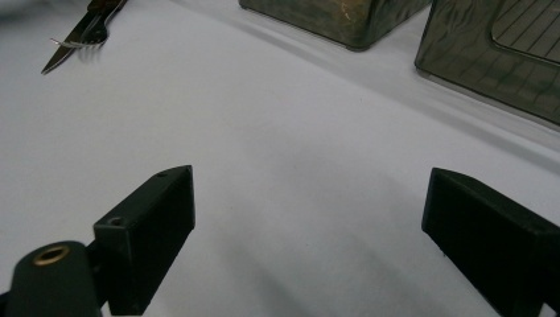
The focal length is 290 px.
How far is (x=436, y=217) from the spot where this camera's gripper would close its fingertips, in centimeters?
4.8

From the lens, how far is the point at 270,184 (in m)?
0.148

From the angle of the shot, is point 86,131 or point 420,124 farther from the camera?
point 86,131

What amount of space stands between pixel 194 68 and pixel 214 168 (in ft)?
0.343

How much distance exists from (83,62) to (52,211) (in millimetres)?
157

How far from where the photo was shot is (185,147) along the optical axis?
0.171 metres

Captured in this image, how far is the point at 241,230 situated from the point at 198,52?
6.62 inches

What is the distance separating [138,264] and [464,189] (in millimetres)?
84

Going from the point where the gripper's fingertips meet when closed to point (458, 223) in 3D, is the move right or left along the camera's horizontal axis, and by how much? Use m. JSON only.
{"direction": "right", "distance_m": 0.041}

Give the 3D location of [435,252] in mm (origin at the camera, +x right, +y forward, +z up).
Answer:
(64, 118, -39)

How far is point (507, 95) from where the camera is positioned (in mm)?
162

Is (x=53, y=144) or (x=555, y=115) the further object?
(x=53, y=144)

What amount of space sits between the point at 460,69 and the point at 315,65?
92mm

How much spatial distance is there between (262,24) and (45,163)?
0.195m

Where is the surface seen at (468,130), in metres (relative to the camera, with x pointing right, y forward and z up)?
(0.104, 0.157, 0.016)

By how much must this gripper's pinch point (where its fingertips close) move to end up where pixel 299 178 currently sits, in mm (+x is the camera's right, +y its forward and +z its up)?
(1, 36, -4)

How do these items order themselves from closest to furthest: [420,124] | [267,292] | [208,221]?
[267,292] → [208,221] → [420,124]

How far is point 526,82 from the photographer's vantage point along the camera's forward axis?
0.501 ft

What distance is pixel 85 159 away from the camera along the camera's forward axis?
0.173 metres

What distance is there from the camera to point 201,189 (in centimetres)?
15.0

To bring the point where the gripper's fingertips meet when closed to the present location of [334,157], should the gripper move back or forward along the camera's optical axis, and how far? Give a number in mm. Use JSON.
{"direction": "forward", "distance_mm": 42}

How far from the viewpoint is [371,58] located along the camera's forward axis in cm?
20.7

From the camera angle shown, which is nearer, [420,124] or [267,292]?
[267,292]

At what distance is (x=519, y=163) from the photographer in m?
0.140

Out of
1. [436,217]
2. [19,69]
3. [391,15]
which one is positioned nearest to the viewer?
[436,217]

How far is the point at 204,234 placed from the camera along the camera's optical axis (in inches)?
5.28

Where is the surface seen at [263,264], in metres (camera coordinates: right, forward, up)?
(-0.007, 0.122, -0.045)
